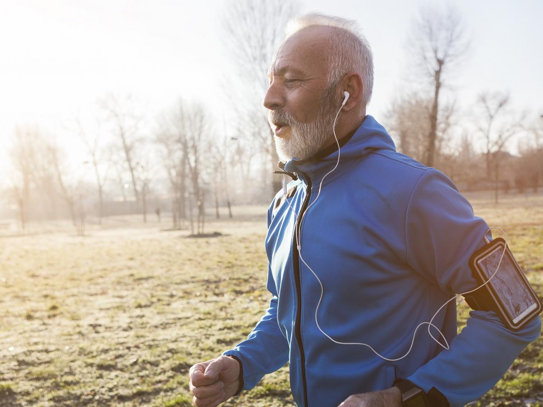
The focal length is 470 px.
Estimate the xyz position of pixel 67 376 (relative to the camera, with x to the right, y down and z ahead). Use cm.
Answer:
(-216, 183, 519)

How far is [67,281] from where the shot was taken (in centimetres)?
1181

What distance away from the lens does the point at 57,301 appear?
9276 millimetres

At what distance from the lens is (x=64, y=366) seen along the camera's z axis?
215 inches

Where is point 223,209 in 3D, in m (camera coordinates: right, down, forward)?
(-5.67, 0.67, 57.30)

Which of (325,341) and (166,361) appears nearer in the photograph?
(325,341)

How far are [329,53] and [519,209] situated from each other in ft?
97.6

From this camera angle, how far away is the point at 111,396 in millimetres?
4675

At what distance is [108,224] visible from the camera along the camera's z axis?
48.0 meters

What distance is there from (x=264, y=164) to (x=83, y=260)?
343 inches

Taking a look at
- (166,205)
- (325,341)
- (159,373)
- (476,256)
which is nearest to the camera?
(476,256)

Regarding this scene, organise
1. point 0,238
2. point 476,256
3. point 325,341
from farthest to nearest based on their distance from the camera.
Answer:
point 0,238 > point 325,341 > point 476,256

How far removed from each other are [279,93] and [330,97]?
0.18 metres

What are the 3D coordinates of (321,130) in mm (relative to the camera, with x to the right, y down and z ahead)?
(172, -252, 1612)

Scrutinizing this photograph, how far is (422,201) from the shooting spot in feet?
4.29

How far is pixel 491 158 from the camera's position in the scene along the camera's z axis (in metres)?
60.5

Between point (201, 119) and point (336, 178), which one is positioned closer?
point (336, 178)

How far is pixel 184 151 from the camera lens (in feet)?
131

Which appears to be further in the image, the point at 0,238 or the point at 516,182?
the point at 516,182

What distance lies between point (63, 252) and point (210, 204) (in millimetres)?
54678

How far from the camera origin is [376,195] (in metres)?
1.39

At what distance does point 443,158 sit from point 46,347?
5124cm

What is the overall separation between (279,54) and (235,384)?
3.94 feet
